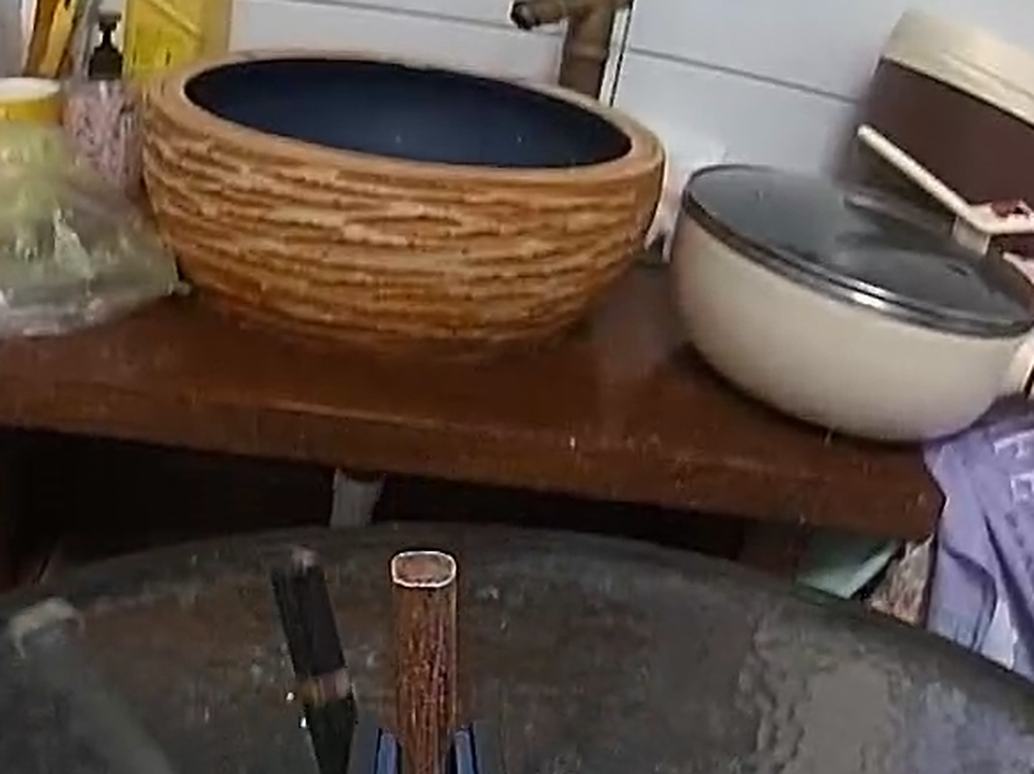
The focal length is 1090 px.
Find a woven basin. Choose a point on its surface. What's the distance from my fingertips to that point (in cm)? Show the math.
Where the fingertips would meet: at (429, 758), depth ≈ 13.1 cm
Woven basin: at (389, 207), depth ≈ 63.1 cm
Ahead = object depth - fingertip depth = 63.1 - 13.1 = 50.0 cm
Right of the fingertips ≈ -2.4 cm
Down from the fingertips ≈ -19.4 cm
Distance = sqrt(ahead^2 + right^2 + down^2) = sqrt(50.0^2 + (-2.4)^2 + (-19.4)^2) = 53.7 cm
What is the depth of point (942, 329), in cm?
64.9
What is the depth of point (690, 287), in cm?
75.1
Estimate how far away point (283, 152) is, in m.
0.628
